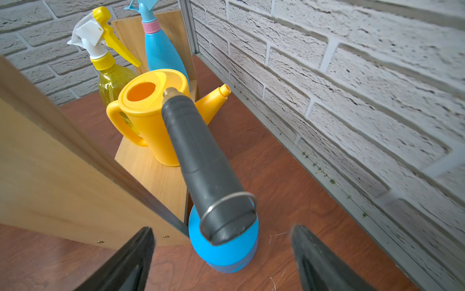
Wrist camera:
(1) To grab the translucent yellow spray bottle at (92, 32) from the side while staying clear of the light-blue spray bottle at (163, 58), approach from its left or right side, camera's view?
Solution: left
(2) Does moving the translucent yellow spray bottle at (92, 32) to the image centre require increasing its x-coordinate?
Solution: yes
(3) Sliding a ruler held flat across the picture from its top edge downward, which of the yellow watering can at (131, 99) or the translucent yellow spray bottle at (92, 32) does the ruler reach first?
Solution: the translucent yellow spray bottle
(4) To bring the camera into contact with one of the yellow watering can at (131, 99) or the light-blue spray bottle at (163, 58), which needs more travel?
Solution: the light-blue spray bottle
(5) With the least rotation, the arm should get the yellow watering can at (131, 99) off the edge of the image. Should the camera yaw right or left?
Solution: right
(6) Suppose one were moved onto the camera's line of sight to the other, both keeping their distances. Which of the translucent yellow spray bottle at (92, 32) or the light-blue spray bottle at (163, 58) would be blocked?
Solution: the light-blue spray bottle
